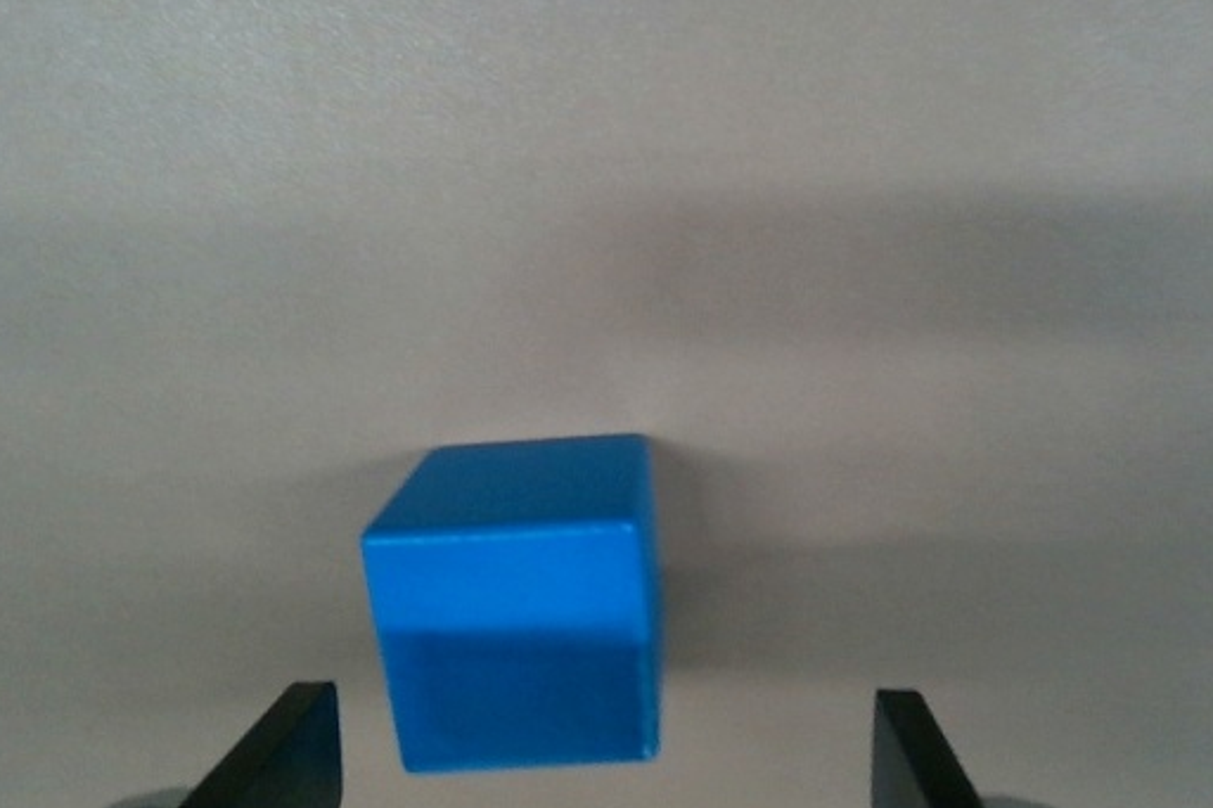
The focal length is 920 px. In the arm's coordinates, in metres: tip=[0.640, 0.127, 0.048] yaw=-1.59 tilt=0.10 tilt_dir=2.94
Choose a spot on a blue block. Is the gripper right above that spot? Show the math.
Blue block: pixel (522, 600)
Spot straight below the gripper: (617, 701)
Offset right in the picture ≈ -0.016 m
Offset up in the picture ≈ 0.021 m
Picture right, in the arm's axes = (cos(yaw), sin(yaw)) = (cos(-1.59), sin(-1.59)) = (-0.019, -1.000)
Picture up, in the arm's axes = (-sin(yaw), cos(yaw)) = (1.000, -0.019)
Move = offset right × picture right + offset up × picture up = -0.016 × (-0.019, -1.000) + 0.021 × (1.000, -0.019) = (0.021, 0.016) m
Target = tip + move = (0.640, 0.127) + (0.021, 0.016) = (0.661, 0.143) m
Distance to move = √(0.021² + 0.016²) = 0.026 m
Lined up (within 0.02 m)? 0.026 ≥ 0.02, so no
